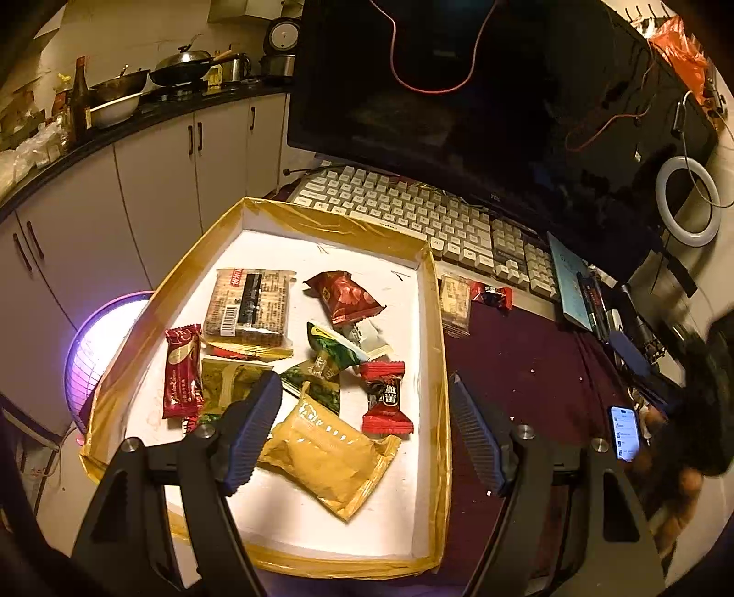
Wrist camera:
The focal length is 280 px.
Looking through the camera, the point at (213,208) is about 44.9 in away.
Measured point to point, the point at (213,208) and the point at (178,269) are 46.2 in apart.
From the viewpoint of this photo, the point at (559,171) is 12.5 in away.
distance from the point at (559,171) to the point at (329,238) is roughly 14.2 in
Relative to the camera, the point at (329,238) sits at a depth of 12.3 in.
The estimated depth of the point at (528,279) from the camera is 13.9 in.
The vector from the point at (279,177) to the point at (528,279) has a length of 65.8 in.
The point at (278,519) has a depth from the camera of 5.0 in.
